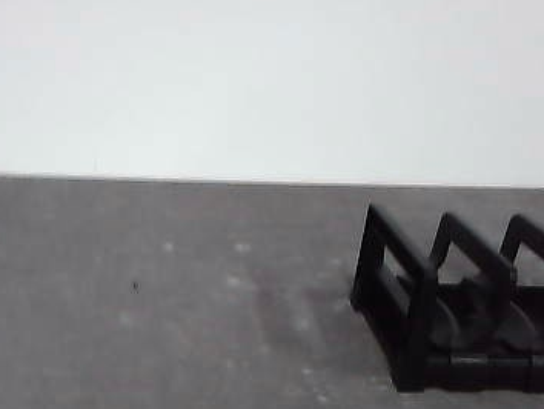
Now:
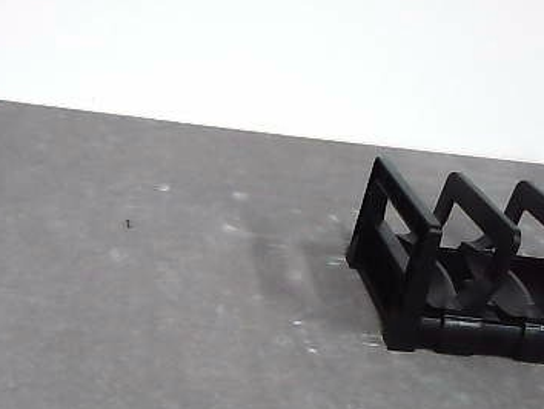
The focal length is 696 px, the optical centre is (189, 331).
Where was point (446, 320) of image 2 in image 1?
[452, 358]
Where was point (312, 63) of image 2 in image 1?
[303, 113]
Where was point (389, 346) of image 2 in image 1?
[399, 388]
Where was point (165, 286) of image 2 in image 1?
[174, 346]
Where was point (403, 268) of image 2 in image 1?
[404, 310]
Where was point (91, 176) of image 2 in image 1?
[97, 241]
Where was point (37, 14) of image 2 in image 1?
[36, 92]
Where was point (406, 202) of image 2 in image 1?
[401, 247]
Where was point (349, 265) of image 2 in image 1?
[354, 308]
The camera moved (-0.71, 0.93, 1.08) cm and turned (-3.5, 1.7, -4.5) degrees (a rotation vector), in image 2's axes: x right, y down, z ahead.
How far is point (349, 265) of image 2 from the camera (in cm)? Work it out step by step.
Match in image 1: (354, 308)
Lens distortion: small
Without the rotation = (354, 308) rotated by (3.5, -1.7, 4.5) degrees = (336, 278)
Shift in x = 336 − 349 = -13 px
Pixels from centre = 336 − 189 = 147 px
Depth = (focal length × move right − pixels from centre × move ahead) / shift = (696 × (-0.71) − 147 × 1.08) / (-13) = (-494.16 − 158.76) / (-13) = -652.92 / (-13) = 50.2 cm
